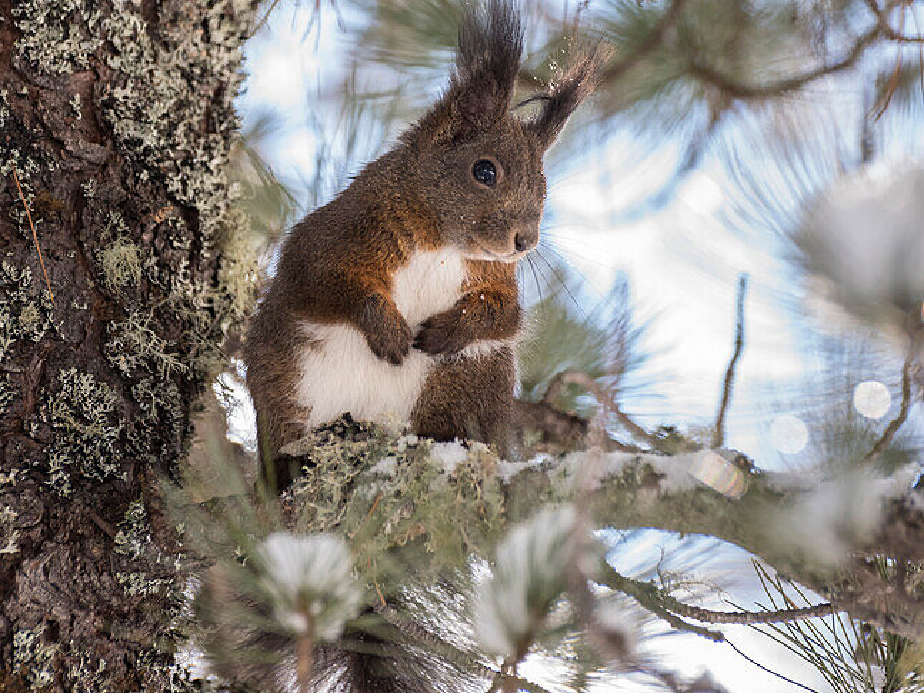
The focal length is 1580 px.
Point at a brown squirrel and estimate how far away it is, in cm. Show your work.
Pixel: (416, 266)
Edge pixels: (287, 482), (519, 16)
Size in the image = sqrt((519 - 287)^2 + (482 - 16)^2) = 521 px
True size ≈ 21.0 cm
Distance = focal length * true size / size in the image = 1580 * 21.0 / 521 = 63.7 cm
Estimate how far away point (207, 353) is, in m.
0.596
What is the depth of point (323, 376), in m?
0.612
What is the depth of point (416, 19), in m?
0.723
